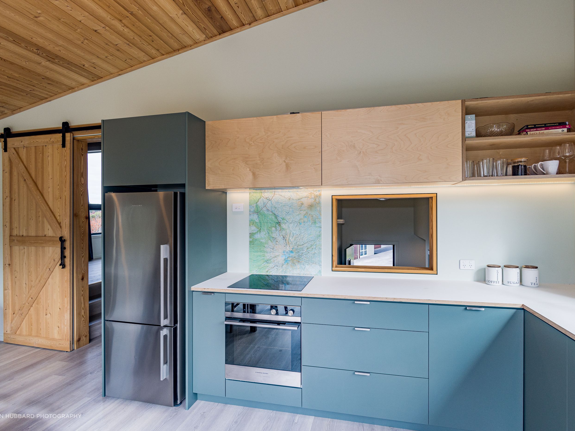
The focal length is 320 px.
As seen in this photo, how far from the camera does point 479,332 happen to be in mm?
1910

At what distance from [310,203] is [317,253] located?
0.44 m

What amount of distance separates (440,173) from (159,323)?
88.2 inches

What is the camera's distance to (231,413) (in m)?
2.29

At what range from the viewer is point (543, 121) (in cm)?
232

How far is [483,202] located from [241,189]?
6.41ft

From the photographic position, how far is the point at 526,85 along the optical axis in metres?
2.39

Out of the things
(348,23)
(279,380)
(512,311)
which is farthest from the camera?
(348,23)

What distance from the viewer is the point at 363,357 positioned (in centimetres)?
209

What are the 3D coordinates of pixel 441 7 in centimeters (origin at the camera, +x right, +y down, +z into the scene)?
(122, -165, 251)

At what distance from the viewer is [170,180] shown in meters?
2.36

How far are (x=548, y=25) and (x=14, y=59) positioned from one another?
4.35 m

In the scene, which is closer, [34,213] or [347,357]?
[347,357]

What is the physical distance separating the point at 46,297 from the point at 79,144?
1.70 meters

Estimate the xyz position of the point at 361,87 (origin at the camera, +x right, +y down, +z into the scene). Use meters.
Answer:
(0.63, -1.09, 2.69)

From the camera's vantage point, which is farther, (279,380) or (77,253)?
(77,253)

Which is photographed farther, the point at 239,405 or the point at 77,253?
the point at 77,253

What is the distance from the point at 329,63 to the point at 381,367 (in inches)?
95.5

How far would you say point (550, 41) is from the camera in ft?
7.72

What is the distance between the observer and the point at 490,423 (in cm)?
190

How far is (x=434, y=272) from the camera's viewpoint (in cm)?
252

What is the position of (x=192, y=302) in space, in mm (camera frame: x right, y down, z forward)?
(-714, 654, 2405)

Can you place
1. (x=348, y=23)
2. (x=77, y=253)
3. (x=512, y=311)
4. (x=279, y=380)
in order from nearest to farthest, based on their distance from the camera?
(x=512, y=311) < (x=279, y=380) < (x=348, y=23) < (x=77, y=253)
